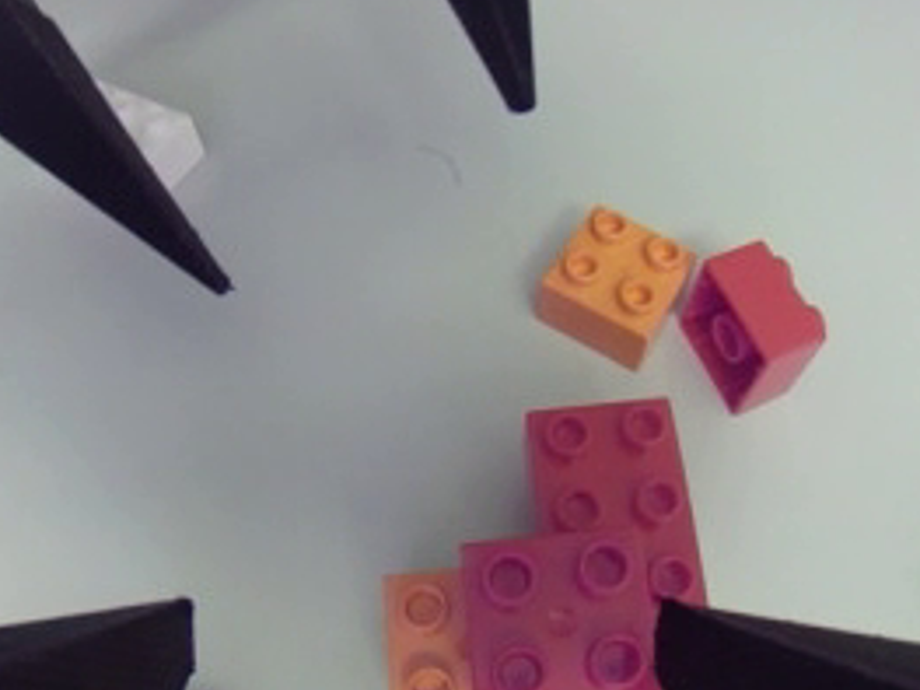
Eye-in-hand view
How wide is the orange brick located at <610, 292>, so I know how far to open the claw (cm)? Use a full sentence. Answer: Width-wise, the orange brick located at <610, 292> comes in at 3.1 cm.
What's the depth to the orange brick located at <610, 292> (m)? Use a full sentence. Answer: The orange brick located at <610, 292> appears at a camera distance of 0.197 m.
